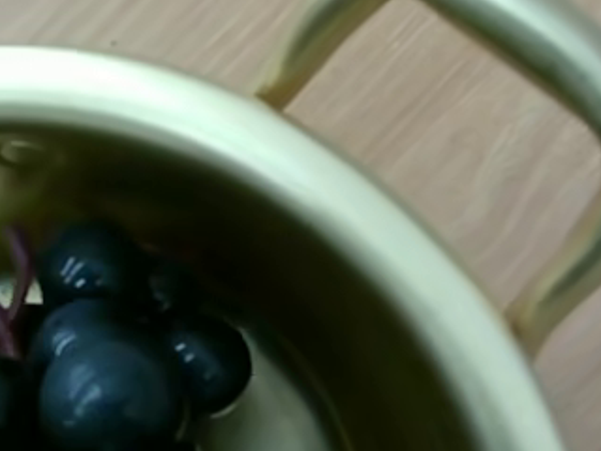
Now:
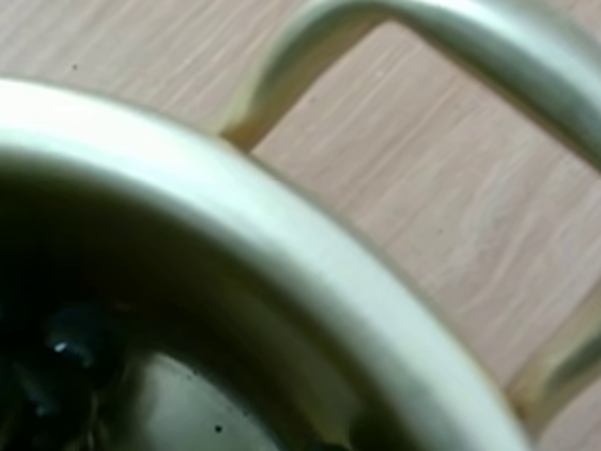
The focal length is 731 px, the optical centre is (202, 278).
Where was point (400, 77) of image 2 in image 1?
[416, 48]
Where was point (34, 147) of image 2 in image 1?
[96, 108]
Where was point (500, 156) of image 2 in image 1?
[510, 120]
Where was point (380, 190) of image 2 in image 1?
[397, 153]
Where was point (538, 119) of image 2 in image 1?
[527, 73]
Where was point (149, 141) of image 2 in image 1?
[195, 101]
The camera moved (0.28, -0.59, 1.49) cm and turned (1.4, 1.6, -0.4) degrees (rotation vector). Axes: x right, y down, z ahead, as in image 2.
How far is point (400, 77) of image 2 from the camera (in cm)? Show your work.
Match in image 1: (416, 48)
Lens distortion: small
Without the rotation = (416, 48) rotated by (-1.4, -1.6, 0.4) degrees = (394, 71)
Parallax in x = 394 − 400 = -6 px, too small to triangulate
Estimated depth ≈ 16.5 cm
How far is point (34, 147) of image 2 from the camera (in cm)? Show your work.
Match in image 1: (96, 108)
Lens distortion: small
Without the rotation = (96, 108) rotated by (-1.4, -1.6, 0.4) degrees = (77, 125)
Parallax in x = 77 − 34 = 43 px
Pixels from centre = 77 − 202 = -125 px
Depth = (focal length × move right − pixels from centre × move ahead) / parallax = (731 × 0.28 − (-125) × 1.49) / 43 = (204.68 − (-186.25)) / 43 = 390.93 / 43 = 9.1 cm
